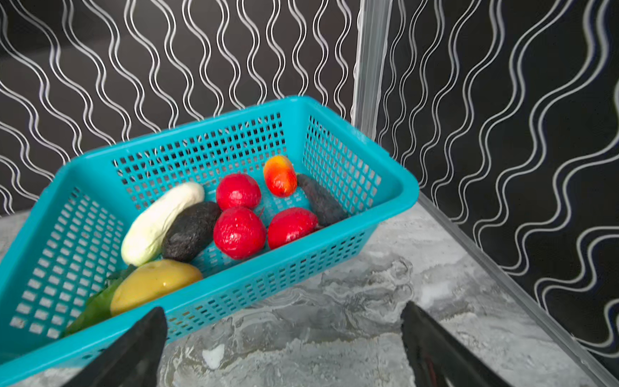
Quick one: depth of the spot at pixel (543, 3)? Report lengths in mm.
223 millimeters

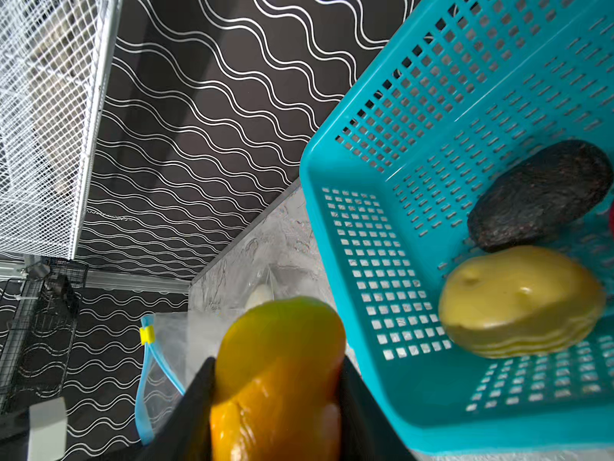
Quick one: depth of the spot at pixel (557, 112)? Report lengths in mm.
230 millimeters

